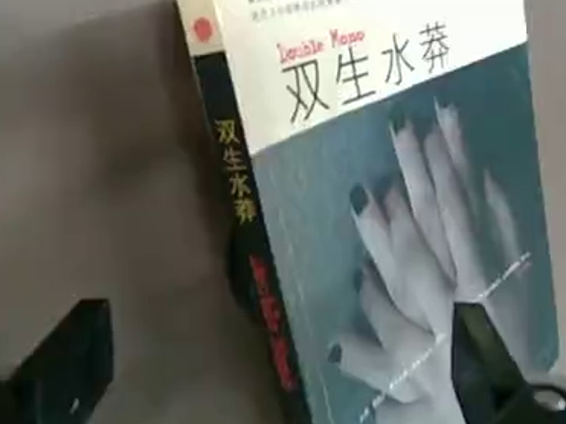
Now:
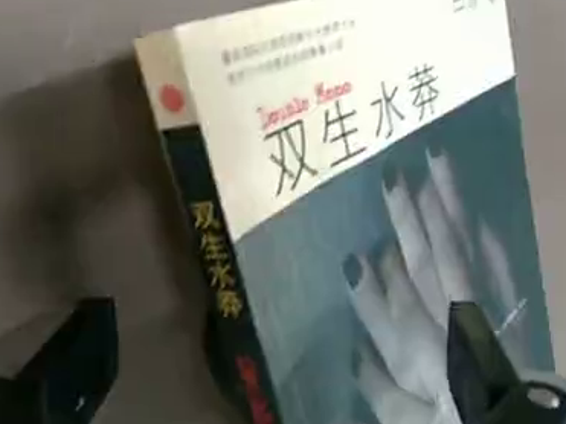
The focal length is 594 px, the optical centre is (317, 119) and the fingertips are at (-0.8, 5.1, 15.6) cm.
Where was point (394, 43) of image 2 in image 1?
out of view
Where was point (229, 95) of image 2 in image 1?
[252, 30]
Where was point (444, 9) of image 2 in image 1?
out of view
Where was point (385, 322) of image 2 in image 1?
[387, 249]
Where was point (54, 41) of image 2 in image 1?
out of view
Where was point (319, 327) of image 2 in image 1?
[325, 242]
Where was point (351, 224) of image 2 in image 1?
[359, 157]
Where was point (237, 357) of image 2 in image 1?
[250, 256]
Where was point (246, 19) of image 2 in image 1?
out of view
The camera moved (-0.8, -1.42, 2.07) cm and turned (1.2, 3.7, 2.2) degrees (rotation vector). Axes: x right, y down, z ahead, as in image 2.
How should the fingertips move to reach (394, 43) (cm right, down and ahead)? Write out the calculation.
Same point in image 1: out of view, so can't triangulate
Depth ≈ 18.8 cm
Right of the camera = (x − centre x) × depth ÷ focal length = (394 − 317) × 18.8 ÷ 594 = 2.4 cm
Down from the camera = (y − centre y) × depth ÷ focal length = (43 − 119) × 18.8 ÷ 594 = -2.4 cm
Offset = (right, down, depth) − fingertips = (2.4, -2.4, 18.8) − (-0.8, 5.1, 15.6) = (3.2, -7.5, 3.2) cm
Between the fingers? no
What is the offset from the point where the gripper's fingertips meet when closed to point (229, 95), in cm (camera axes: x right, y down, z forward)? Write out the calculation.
Same point in image 1: (252, 30)
Lens distortion: small
Without the rotation = (252, 30) rotated by (-1.2, -3.7, -2.2) degrees = (210, 45)
Parallax in y = 45 − 95 = -50 px
Pixels from centre = 45 − 119 = -74 px
Depth = (focal length × move down − pixels from centre × move ahead) ÷ parallax = (594 × (-1.42) − (-74) × 2.07) ÷ (-50) = (-843.48 − (-153.18)) ÷ (-50) = -690.3 ÷ (-50) = 13.8 cm
Right of the camera = (x − centre x) × depth ÷ focal length = (229 − 317) × 13.8 ÷ 594 = -2.0 cm
Down from the camera = (y − centre y) × depth ÷ focal length = (95 − 119) × 13.8 ÷ 594 = -0.6 cm
Offset = (right, down, depth) − fingertips = (-2.0, -0.6, 13.8) − (-0.8, 5.1, 15.6) = (-1.2, -5.7, -1.8) cm
Between the fingers? no
